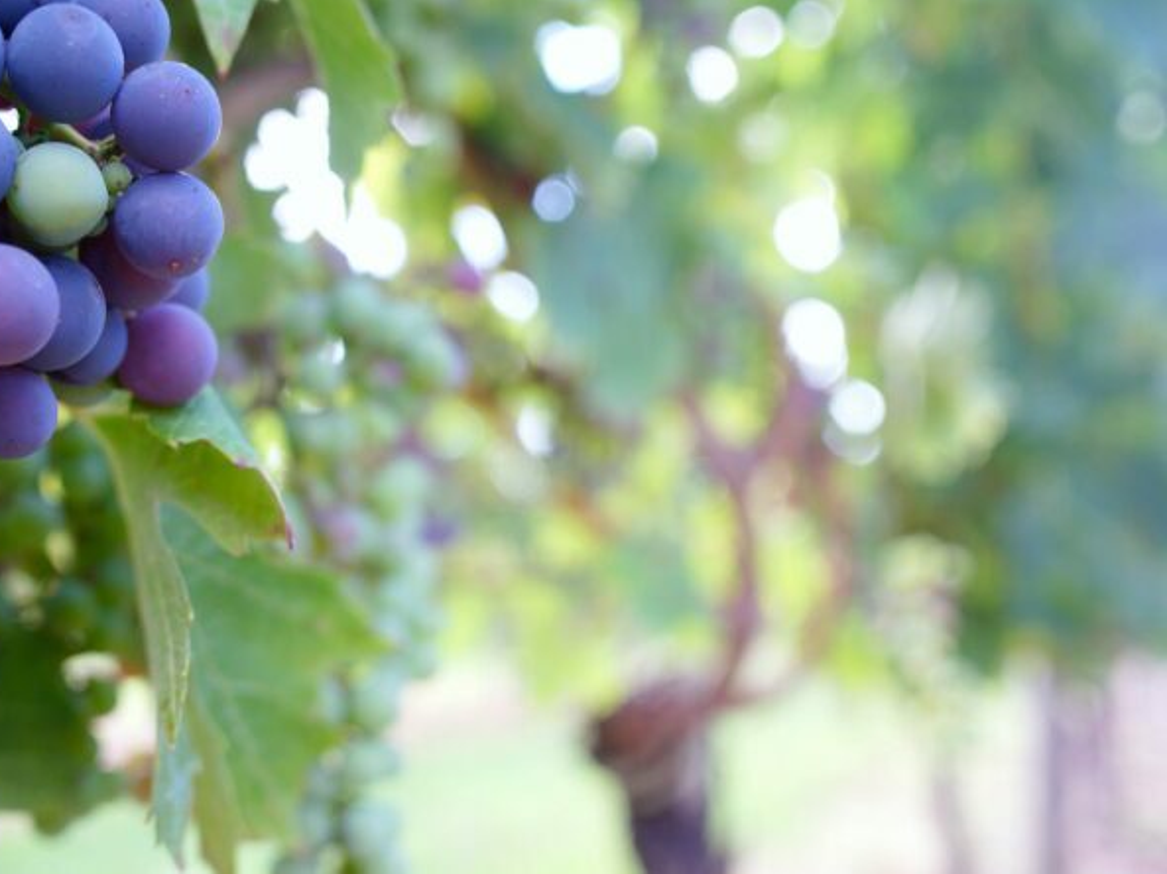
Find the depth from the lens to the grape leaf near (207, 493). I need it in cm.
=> 32 cm.
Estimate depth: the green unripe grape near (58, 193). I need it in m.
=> 0.27 m.
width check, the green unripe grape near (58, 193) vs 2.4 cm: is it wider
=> No.
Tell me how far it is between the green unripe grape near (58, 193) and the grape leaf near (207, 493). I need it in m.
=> 0.06 m.
